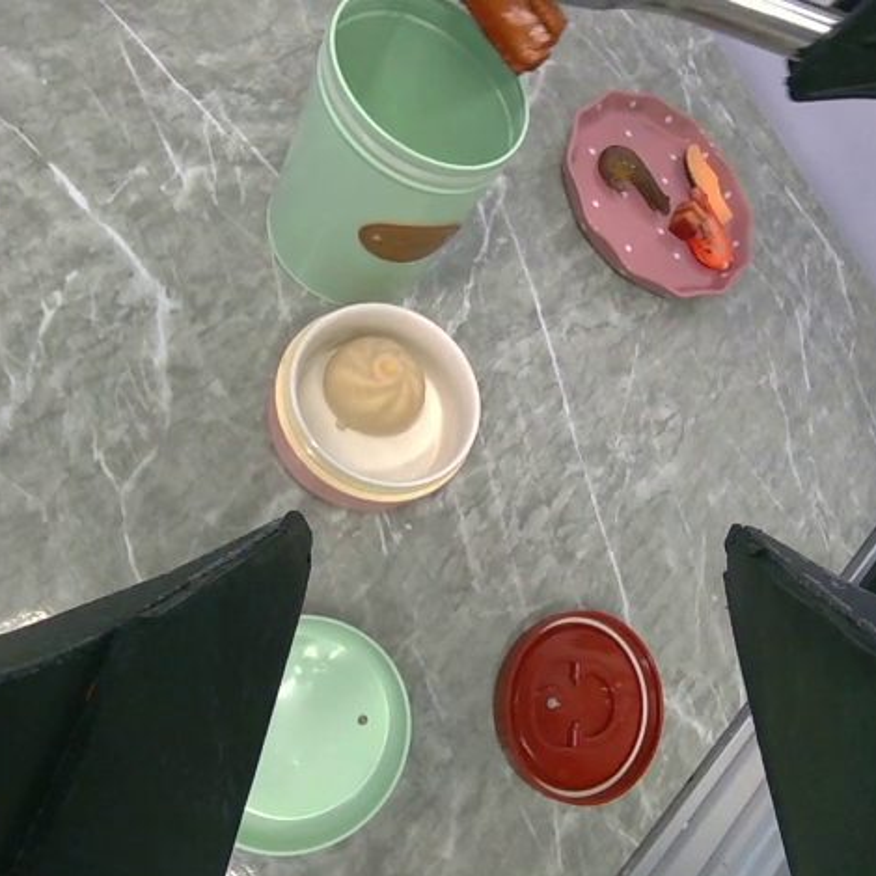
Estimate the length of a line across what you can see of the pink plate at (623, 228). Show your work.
Physical size ~ 19.4 cm
Edge pixels: (587, 107), (726, 292)
Size in the image = sqrt((726 - 587)**2 + (292 - 107)**2) = 231 px
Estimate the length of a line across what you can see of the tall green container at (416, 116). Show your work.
Physical size ~ 10.3 cm
Edge pixels: (298, 122), (492, 183)
Size in the image = sqrt((492 - 298)**2 + (183 - 122)**2) = 203 px
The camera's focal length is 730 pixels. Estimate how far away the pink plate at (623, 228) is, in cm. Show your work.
Depth = focal length * physical size / size in the image = 730 * 19.4 / 231 = 61.3 cm
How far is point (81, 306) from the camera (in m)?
0.39
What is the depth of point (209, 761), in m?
0.11
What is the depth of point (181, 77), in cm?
45.4
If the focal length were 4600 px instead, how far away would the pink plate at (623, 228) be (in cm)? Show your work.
Depth = focal length * physical size / size in the image = 4600 * 19.4 / 231 = 386.3 cm
